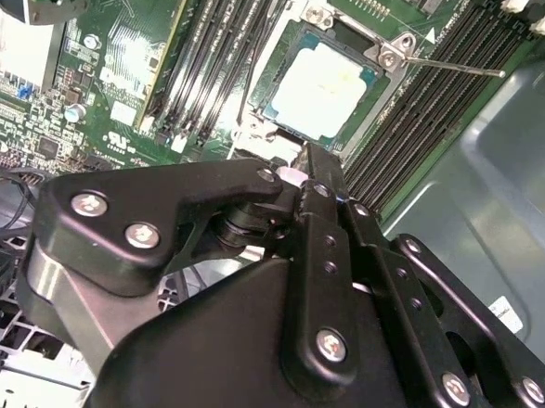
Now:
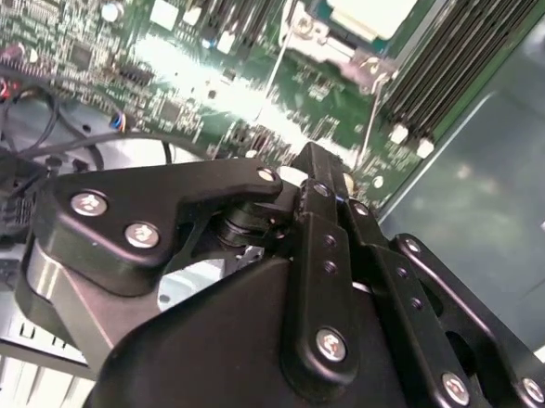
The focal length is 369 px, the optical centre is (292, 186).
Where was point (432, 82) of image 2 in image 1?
[377, 171]
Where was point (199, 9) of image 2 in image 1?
[152, 117]
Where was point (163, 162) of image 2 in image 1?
hidden
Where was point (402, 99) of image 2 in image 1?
[350, 185]
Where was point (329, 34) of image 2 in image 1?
[276, 133]
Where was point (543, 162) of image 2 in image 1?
[463, 271]
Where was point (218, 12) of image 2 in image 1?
[172, 114]
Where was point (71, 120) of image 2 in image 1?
hidden
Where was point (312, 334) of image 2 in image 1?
on the gripper
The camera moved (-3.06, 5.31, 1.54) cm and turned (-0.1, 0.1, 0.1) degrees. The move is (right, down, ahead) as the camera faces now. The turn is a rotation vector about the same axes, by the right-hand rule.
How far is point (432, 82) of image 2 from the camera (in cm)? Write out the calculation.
Match in image 1: (377, 171)
Lens distortion: small
Without the rotation = (377, 171) rotated by (0.1, -0.1, -0.1) degrees = (376, 170)
Disparity in y = 170 - 82 = 88 px
Pixels from centre = 170 - 186 = -16 px
Depth = (focal length * move down - pixels from centre * move ahead) / disparity = (369 * 5.31 - (-16) * 1.54) / 88 = (1959.39 - (-24.64)) / 88 = 1984.03 / 88 = 22.5 cm
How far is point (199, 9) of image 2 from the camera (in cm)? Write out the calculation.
Match in image 1: (152, 117)
Lens distortion: small
Without the rotation = (152, 117) rotated by (0.1, -0.1, -0.1) degrees = (151, 117)
Disparity in y = 117 - 9 = 108 px
Pixels from centre = 117 - 186 = -69 px
Depth = (focal length * move down - pixels from centre * move ahead) / disparity = (369 * 5.31 - (-69) * 1.54) / 108 = (1959.39 - (-106.26)) / 108 = 2065.65 / 108 = 19.1 cm
